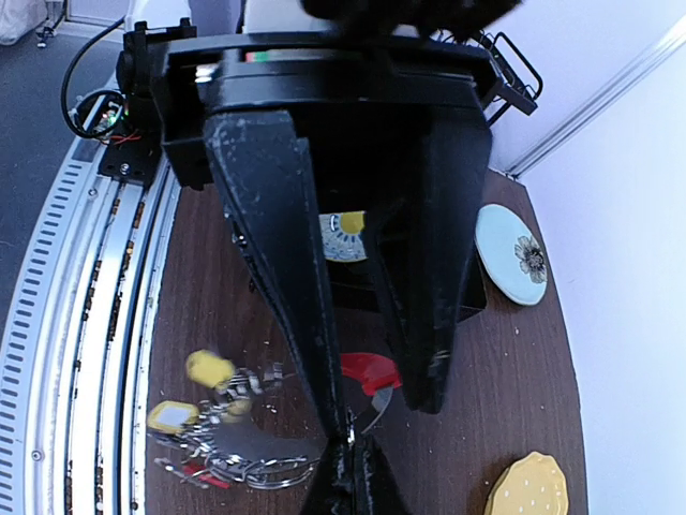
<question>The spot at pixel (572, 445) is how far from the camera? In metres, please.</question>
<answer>Around 0.503 metres</answer>
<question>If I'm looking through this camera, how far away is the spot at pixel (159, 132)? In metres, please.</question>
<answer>Around 0.392 metres</answer>
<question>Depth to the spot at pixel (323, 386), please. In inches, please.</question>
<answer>Around 3.1 inches</answer>
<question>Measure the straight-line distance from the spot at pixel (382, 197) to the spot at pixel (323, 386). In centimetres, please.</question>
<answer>Around 5.6 centimetres</answer>
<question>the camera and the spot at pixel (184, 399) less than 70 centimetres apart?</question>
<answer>Yep</answer>
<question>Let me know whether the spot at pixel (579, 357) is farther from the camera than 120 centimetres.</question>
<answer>Nope</answer>
